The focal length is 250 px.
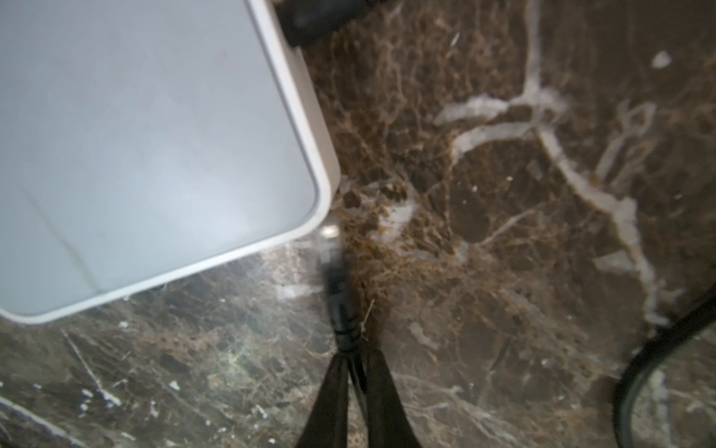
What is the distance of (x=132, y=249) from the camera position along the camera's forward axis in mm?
62

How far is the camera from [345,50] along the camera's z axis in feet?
0.214

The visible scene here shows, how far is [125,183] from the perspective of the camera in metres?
0.056

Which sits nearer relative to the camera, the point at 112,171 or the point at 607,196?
the point at 112,171

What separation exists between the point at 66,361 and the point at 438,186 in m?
0.167

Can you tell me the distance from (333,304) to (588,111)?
0.093 meters

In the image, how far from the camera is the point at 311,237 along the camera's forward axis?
0.275 ft

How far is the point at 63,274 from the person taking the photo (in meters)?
0.065

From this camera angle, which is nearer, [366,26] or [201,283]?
[366,26]

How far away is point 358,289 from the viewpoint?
9.0 cm

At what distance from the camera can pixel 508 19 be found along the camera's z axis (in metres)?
0.062

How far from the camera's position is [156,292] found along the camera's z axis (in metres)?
0.094

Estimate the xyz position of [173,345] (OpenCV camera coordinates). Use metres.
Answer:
(-0.076, 0.047, 0.103)

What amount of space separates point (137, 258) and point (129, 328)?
0.198 ft

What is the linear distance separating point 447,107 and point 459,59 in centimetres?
1.1

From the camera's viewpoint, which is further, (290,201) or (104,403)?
(104,403)

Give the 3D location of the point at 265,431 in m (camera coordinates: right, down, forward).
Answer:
(-0.044, 0.094, 0.119)
